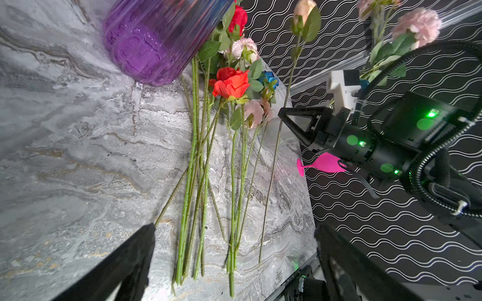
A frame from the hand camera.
Suppose a depth sensor read the thin stem at <176, 188> as exactly as far away as the red rose at <240, 18>, and the reading for the red rose at <240, 18> was accurate. Was the reading for the thin stem at <176, 188> too low or too high?
Answer: too high
If you ran a tape measure from the lens to each object, which of the red rose at <240, 18> or the thin stem at <176, 188> would give the larger reading?
Answer: the red rose
Which gripper side, right or left, should face the thin stem at <176, 188> for a sideways push, as the camera sees it?
Answer: left
